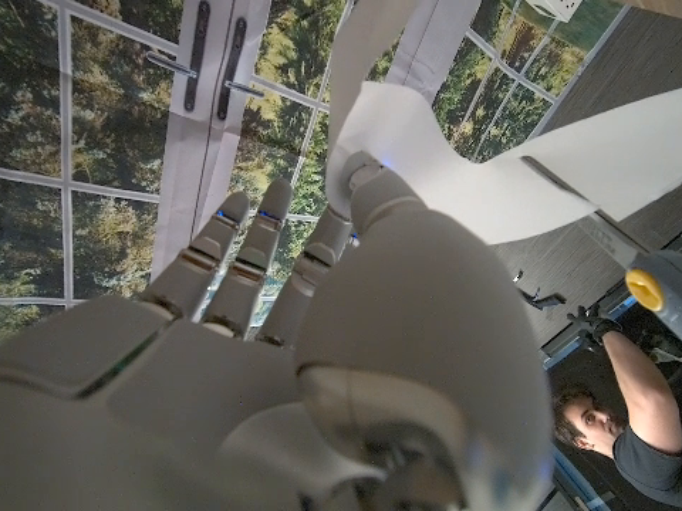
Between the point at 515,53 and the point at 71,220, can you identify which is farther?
the point at 515,53

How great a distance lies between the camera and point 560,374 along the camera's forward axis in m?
1.799

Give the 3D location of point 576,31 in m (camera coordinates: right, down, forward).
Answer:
(0.512, -0.453, 0.752)

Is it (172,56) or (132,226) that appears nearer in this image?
(172,56)

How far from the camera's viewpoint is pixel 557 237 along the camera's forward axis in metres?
1.633

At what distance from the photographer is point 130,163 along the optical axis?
0.437 m

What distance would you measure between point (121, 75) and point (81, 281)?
30.8 centimetres

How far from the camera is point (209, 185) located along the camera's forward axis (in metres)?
0.506

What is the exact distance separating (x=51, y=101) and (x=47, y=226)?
0.539 feet

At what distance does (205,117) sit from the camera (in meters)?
0.455

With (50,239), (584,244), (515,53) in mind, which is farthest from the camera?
(584,244)

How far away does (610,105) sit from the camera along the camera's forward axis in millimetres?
1422

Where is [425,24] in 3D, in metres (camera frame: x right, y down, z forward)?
(0.141, -0.363, 0.564)

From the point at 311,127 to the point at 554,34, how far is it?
60.9 cm

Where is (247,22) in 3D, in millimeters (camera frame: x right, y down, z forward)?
(-125, -287, 421)

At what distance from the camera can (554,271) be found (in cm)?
167.9

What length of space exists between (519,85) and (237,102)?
27.03 inches

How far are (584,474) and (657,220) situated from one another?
1.256 metres

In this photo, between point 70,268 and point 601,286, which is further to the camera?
point 601,286

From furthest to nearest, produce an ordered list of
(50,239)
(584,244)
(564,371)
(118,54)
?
(564,371)
(584,244)
(50,239)
(118,54)

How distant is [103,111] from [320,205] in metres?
0.376

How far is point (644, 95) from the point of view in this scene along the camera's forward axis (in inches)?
53.62

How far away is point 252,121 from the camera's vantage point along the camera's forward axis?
49.0 cm
